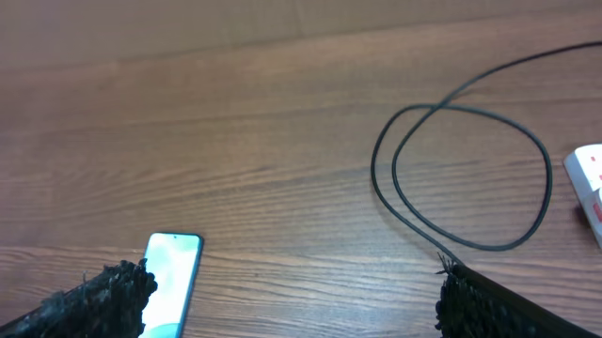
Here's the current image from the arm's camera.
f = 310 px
Prompt: Lateral offset direction of the phone at (172, 253) relative to the TCP: left or right?
Response: Left.

Prompt: Whether the white adapter at (584, 161) is to the gripper's right. (Y/N)
Response: Y.

